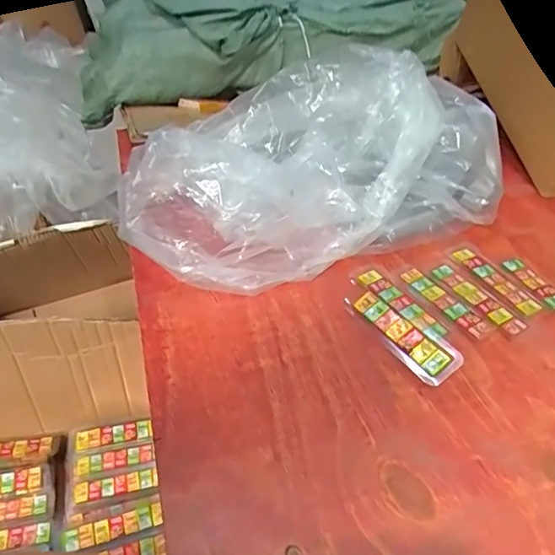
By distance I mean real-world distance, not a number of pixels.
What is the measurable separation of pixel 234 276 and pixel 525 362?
32.0 cm

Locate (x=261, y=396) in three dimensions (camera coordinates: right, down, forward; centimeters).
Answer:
(-1.5, 11.2, 48.0)

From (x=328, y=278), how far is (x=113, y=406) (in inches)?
14.91

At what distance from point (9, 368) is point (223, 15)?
666mm

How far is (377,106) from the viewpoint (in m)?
0.616

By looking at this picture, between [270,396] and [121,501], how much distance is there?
0.347 metres

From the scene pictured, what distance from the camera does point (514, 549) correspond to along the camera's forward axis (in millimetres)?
384

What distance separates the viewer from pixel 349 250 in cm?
61.5

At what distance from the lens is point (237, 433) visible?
450 mm

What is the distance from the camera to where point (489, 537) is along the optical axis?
390 millimetres

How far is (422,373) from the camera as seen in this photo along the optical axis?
1.654ft

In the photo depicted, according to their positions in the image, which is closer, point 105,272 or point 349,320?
point 349,320

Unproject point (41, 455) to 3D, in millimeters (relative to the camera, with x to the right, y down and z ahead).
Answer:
(-339, 255, 738)

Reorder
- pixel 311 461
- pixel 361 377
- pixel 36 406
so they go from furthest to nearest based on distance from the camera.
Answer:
pixel 36 406
pixel 361 377
pixel 311 461

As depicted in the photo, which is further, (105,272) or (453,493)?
(105,272)

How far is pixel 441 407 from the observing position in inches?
18.93

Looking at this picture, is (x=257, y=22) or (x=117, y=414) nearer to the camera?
(x=117, y=414)

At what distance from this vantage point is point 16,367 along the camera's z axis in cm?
67.3

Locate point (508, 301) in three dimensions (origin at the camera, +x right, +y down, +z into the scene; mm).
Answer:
(263, 27, 585)

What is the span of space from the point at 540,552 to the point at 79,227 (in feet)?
2.915

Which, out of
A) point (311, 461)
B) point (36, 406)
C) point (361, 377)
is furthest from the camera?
point (36, 406)

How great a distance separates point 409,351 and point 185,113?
2.091ft

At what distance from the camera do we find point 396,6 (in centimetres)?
98.9
